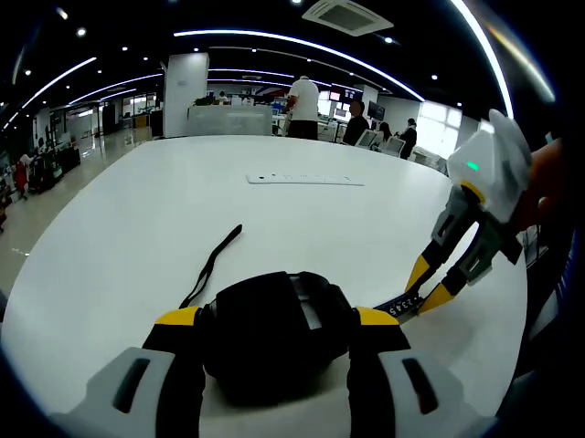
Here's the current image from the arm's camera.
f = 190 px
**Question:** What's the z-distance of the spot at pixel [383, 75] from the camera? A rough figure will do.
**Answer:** 357 cm

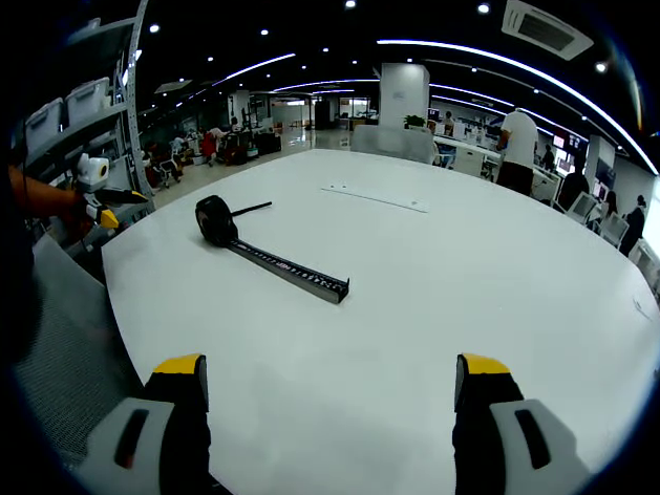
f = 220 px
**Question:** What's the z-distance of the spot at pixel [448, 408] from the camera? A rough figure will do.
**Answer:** 15 cm

